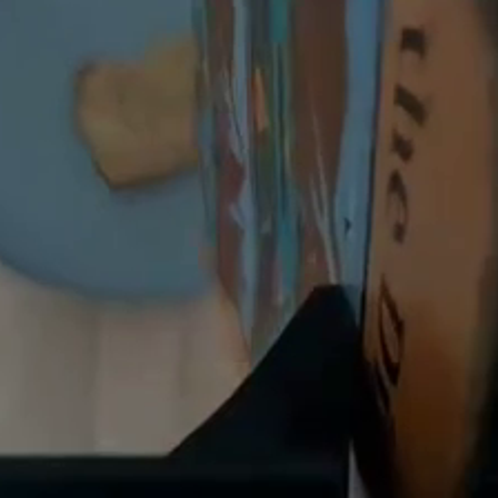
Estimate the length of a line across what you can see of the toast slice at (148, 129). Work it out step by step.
Real size ≈ 7.5 cm
Endpoints: (128, 61), (164, 178)
Size in pixels = √((164 − 128)² + (178 − 61)²) = 122 px
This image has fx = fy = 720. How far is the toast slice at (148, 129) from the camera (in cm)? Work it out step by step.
Distance from the camera = focal length × real size / size in pixels = 720 × 7.5 / 122 = 44.3 cm
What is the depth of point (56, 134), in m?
0.42
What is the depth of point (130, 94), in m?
0.43
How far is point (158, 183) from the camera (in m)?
0.44
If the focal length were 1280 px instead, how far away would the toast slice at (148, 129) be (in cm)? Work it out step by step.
Distance from the camera = focal length × real size / size in pixels = 1280 × 7.5 / 122 = 78.7 cm
